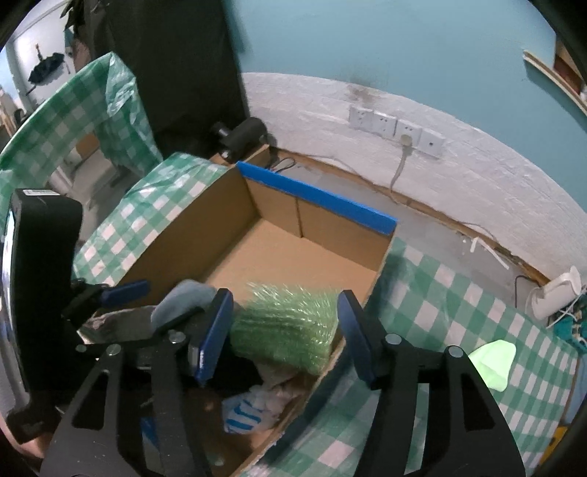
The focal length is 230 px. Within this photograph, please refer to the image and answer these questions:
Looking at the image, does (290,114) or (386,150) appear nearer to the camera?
(386,150)

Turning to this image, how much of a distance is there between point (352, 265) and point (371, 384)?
0.809 feet

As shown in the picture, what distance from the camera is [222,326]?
0.090 m

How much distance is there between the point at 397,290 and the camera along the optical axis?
0.260 m

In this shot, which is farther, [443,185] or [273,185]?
[443,185]

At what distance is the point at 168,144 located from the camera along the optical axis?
2.344 feet

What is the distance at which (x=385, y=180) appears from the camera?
31.91 inches

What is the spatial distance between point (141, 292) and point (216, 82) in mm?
875

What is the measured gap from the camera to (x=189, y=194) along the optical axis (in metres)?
0.444

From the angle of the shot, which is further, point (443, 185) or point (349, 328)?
point (443, 185)

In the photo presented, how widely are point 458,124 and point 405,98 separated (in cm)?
18.0

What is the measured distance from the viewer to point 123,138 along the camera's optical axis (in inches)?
17.17

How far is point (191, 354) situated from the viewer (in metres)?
0.066

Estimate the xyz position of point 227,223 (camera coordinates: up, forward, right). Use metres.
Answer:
(0.021, 0.329, -0.084)

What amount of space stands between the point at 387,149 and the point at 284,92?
1.493 ft

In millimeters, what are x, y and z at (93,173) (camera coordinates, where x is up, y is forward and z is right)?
(548, 1370, -1633)

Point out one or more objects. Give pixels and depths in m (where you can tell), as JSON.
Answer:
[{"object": "sparkly green sponge", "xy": [286, 327]}, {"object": "green checked cloth", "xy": [451, 294], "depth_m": 0.246}, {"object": "pale green cloth", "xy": [493, 361]}]

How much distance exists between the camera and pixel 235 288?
31.1 cm
